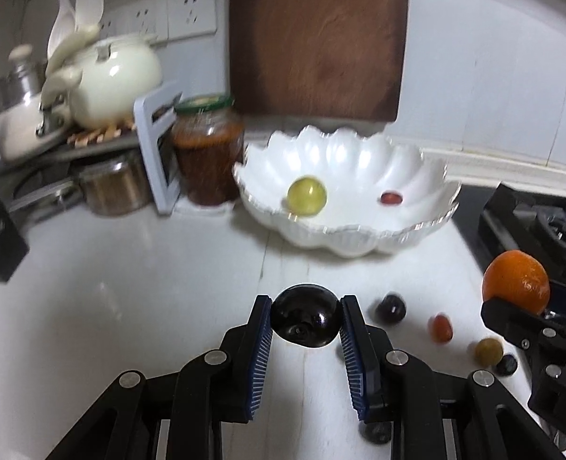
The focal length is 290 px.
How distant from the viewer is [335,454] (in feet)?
0.51

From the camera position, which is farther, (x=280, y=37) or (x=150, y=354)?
(x=280, y=37)

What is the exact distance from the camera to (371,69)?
37.4 cm

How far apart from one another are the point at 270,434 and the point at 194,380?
15.2cm

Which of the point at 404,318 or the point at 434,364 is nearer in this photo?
the point at 434,364

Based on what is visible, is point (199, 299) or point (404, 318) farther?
point (199, 299)

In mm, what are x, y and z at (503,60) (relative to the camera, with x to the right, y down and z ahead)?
(386, -306, 338)

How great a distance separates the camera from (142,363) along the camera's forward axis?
21.6cm

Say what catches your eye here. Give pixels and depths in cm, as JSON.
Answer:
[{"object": "yellowish fruit", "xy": [488, 351], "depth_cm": 18.5}, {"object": "small red fruit", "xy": [390, 198], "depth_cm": 37.5}, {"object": "dark plum", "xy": [305, 319], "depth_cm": 10.8}, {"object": "green fruit", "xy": [307, 194], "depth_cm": 34.1}, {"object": "green lid", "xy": [204, 104], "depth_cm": 33.1}]

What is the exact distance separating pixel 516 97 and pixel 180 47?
2.032 ft

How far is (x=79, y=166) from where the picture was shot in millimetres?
338

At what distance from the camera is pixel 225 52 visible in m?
0.40

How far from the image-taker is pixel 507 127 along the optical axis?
41.4cm

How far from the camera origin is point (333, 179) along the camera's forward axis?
1.448 feet

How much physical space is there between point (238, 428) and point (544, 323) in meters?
0.20

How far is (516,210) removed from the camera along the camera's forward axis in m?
0.34

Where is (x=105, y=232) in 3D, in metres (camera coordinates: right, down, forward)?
(-0.263, 0.004, 0.371)

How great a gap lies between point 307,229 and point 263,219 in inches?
2.28
